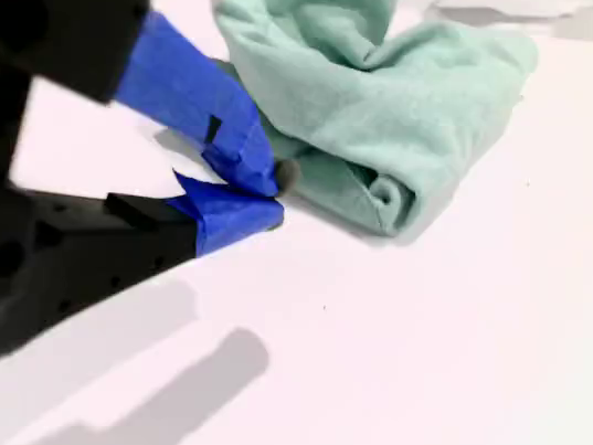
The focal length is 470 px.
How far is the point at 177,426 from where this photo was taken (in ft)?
0.43

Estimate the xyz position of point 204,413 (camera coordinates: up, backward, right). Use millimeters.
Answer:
(-57, -133, -25)

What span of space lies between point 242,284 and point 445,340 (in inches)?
2.74

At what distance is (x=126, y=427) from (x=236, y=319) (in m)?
0.04

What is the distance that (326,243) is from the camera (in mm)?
179

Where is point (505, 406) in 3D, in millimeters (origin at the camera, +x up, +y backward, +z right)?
(-55, -127, 56)

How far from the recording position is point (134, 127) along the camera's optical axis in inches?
9.96

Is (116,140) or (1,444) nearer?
(1,444)

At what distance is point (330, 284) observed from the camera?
164 millimetres

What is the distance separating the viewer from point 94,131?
0.25 m

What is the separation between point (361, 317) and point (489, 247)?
0.06 meters

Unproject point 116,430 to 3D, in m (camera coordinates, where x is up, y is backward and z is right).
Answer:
(-0.061, -0.132, -0.047)

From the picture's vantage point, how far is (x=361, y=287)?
16.2cm

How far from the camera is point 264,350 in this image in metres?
0.15

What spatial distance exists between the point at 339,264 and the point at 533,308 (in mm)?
65

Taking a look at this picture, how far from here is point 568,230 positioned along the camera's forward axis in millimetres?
175

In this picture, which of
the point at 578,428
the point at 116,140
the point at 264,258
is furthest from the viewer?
the point at 116,140

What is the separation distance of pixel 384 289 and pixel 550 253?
62 millimetres

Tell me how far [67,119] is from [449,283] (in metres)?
0.21

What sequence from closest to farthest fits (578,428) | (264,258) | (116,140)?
(578,428), (264,258), (116,140)

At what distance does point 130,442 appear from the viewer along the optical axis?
0.13 m

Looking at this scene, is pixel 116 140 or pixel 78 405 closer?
pixel 78 405
